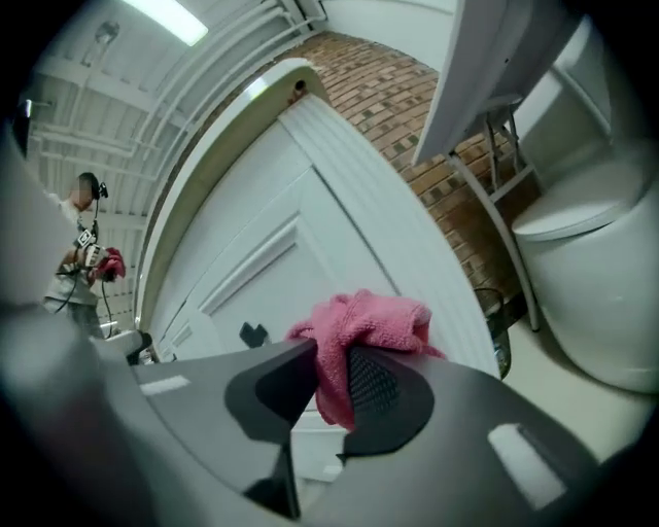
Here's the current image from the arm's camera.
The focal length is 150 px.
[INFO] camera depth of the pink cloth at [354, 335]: 9 cm.
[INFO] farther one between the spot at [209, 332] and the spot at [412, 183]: The spot at [412, 183].
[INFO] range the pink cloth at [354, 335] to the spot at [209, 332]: 25 cm.
